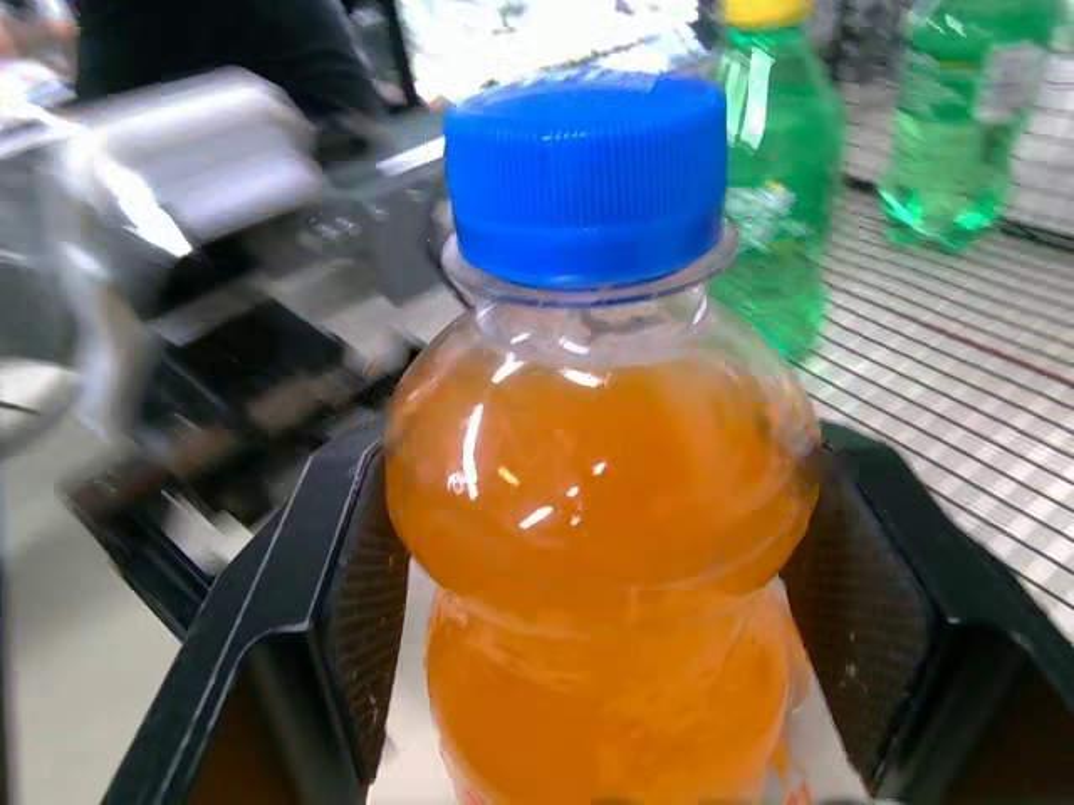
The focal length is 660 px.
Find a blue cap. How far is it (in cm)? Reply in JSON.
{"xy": [584, 170], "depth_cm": 5.7}
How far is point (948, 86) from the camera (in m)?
0.302
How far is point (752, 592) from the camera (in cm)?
7.6
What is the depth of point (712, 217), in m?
0.065
